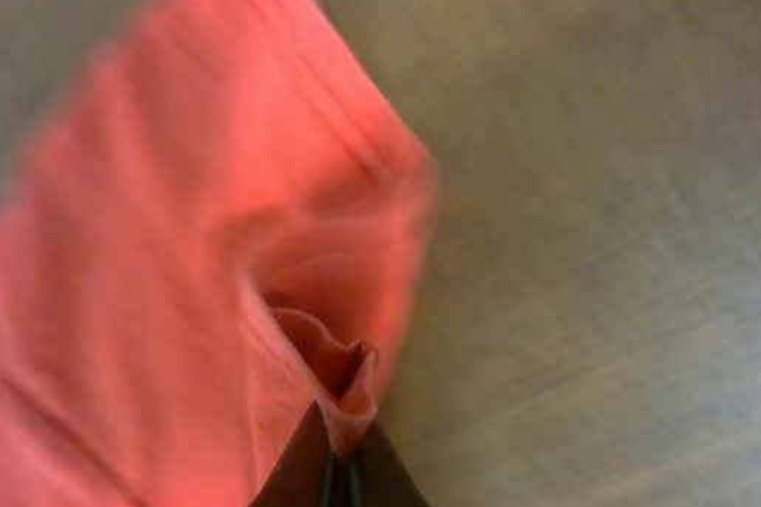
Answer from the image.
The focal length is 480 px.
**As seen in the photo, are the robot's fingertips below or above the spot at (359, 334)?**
below

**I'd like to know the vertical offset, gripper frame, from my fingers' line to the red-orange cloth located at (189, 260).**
up: 1.9 centimetres

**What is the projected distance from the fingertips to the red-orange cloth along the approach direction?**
3.5 centimetres

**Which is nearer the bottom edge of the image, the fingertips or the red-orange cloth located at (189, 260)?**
the fingertips

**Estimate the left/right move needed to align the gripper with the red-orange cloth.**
left: 3.7 centimetres

